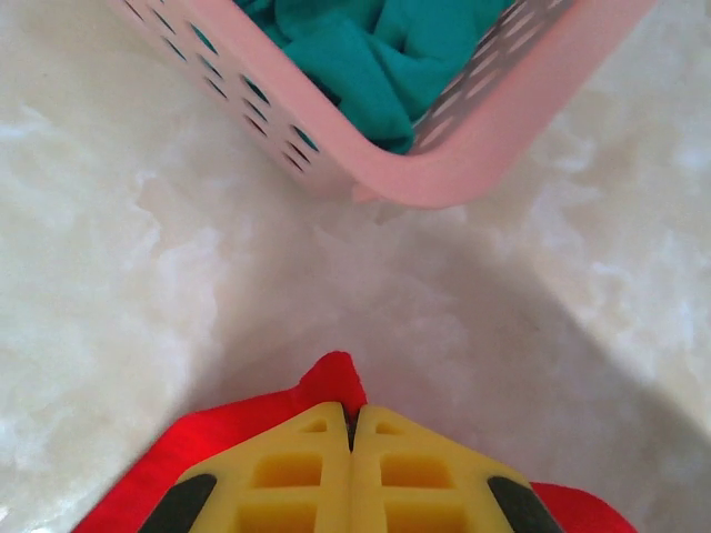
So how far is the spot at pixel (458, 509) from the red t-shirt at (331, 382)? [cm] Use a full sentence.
Measured in 3D, the distance from the spot at pixel (458, 509) to the red t-shirt at (331, 382) is 4.9cm.
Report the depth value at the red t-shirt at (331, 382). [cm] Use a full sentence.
The depth at the red t-shirt at (331, 382) is 10.4cm.
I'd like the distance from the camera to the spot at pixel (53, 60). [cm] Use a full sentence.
The range from the camera to the spot at pixel (53, 60) is 13.2cm.
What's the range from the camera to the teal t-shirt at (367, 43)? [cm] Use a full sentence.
The distance between the lens and the teal t-shirt at (367, 43) is 9.7cm.
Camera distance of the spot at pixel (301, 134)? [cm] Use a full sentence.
The camera sees the spot at pixel (301, 134) at a depth of 9.9cm.
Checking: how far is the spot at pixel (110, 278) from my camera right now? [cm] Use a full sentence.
The spot at pixel (110, 278) lies at roughly 13.8cm from the camera.
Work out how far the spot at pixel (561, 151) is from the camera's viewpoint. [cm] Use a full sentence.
The depth at the spot at pixel (561, 151) is 17.4cm.
